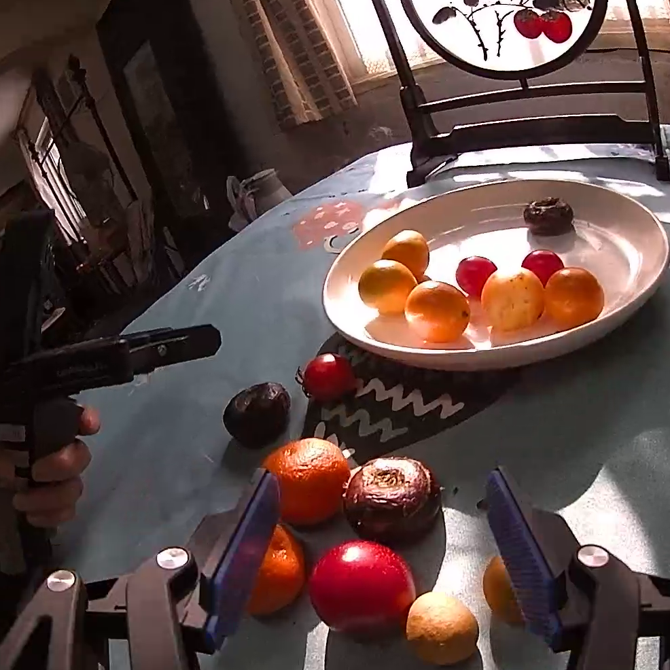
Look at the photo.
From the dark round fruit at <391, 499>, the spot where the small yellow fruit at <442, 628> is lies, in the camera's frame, 1.6 cm to the right, 3.2 cm down and 4.7 cm back.
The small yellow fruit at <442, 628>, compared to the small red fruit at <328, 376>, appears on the right side in the image.
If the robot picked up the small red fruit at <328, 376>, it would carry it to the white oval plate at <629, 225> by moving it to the right in the frame.
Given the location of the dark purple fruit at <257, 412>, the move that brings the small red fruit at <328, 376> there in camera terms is 4.3 cm to the left, 2.2 cm down and 0.8 cm back.
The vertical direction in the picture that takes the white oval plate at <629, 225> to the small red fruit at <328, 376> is down.
